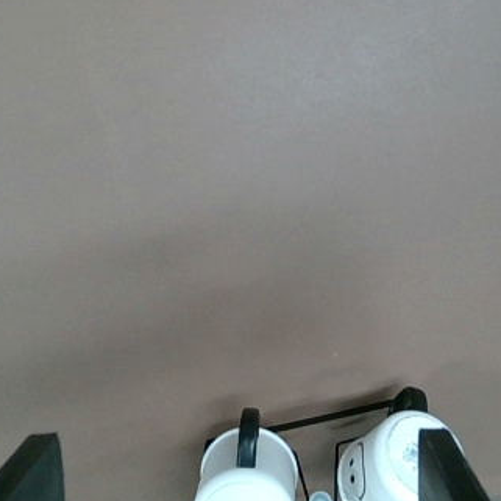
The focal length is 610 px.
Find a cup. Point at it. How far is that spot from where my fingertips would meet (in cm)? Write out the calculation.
Where the fingertips would meet: pixel (242, 440), depth ≈ 16.4 cm
Cup: pixel (244, 500), depth ≈ 50.3 cm
Ahead = object depth - fingertip depth = 50.3 - 16.4 = 33.9 cm
Right of the fingertips ≈ -2.1 cm
Down from the fingertips ≈ 17.4 cm
Straight-line distance = √(ahead² + right² + down²) = √(33.9² + (-2.1)² + 17.4²) = 38.2 cm
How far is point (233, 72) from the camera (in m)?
0.589
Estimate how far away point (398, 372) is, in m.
0.644
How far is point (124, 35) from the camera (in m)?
0.581
